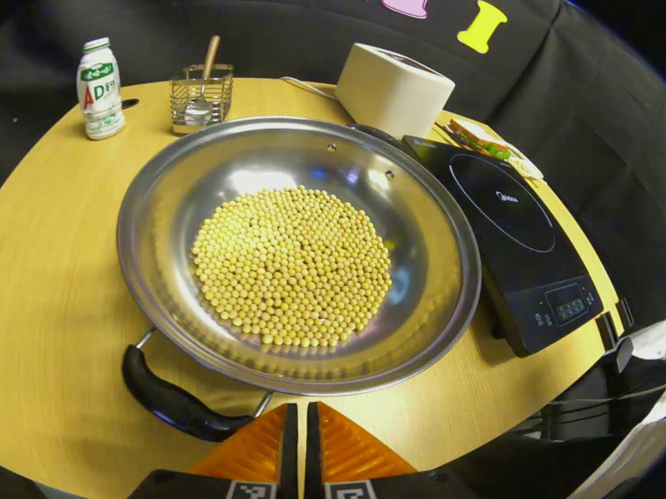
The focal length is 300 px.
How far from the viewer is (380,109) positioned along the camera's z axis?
40.8 centimetres

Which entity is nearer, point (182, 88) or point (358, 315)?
point (358, 315)

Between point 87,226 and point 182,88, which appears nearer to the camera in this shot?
point 87,226

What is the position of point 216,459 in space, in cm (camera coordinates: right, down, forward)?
(-4.1, 8.5, 7.3)

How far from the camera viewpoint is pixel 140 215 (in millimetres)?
166

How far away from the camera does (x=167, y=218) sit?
19.5 centimetres

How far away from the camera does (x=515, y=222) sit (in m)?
0.313

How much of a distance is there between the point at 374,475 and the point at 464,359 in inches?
8.03

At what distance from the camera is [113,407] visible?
132 millimetres

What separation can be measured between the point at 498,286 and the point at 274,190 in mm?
234

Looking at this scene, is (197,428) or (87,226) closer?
(197,428)

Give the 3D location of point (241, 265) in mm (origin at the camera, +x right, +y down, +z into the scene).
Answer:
(-71, 14, 220)

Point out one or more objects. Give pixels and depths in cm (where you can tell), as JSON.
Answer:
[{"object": "wire holder", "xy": [201, 99]}, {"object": "sandwich", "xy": [481, 137], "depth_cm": 51.4}, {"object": "white toaster", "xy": [394, 88], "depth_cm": 36.7}, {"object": "small white bottle", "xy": [100, 88]}, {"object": "round wooden table", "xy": [30, 287]}, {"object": "black induction cooktop", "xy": [519, 243], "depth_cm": 28.8}]

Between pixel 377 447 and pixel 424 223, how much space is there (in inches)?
8.59

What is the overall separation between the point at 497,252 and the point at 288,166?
9.00 inches

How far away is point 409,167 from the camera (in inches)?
10.66

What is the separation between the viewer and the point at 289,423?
0.346 feet

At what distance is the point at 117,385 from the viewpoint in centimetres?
14.5
